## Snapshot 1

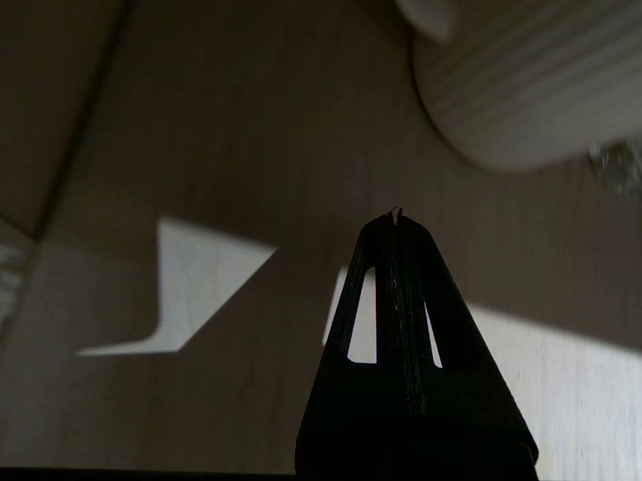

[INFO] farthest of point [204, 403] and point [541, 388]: point [541, 388]
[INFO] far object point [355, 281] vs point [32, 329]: point [32, 329]
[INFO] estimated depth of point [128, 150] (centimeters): 14.5
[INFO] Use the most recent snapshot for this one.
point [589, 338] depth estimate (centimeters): 22.0
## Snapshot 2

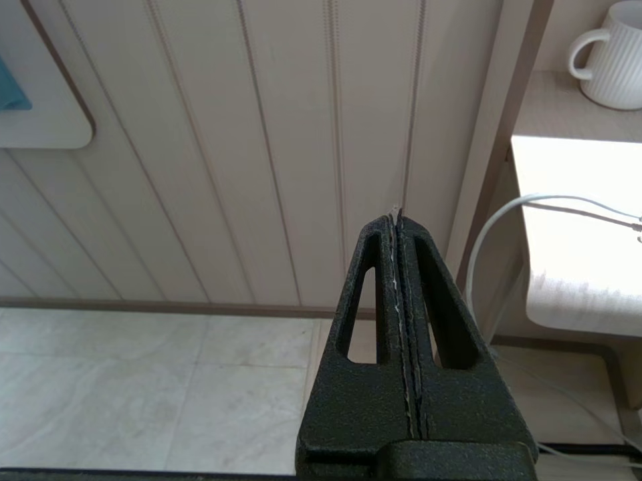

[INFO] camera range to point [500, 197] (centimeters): 46.7
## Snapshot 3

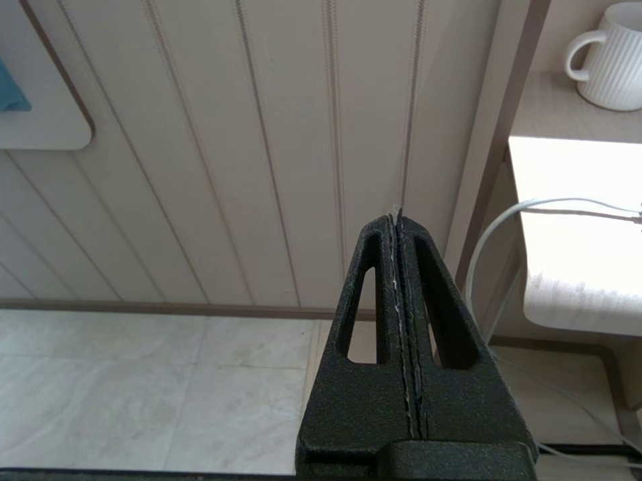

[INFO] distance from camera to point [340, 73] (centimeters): 59.2
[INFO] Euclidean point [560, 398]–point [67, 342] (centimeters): 117.0
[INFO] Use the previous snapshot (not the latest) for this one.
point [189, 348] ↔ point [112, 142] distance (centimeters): 52.3
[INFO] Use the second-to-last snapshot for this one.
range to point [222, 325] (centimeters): 106.5
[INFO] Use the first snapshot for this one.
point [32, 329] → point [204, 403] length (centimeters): 5.4
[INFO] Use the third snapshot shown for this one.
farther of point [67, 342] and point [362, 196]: point [67, 342]
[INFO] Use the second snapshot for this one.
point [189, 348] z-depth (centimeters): 103.8
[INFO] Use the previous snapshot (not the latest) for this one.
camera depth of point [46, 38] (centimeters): 59.5
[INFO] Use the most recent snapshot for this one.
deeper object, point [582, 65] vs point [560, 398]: point [560, 398]
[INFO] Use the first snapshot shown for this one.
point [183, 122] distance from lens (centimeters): 15.3
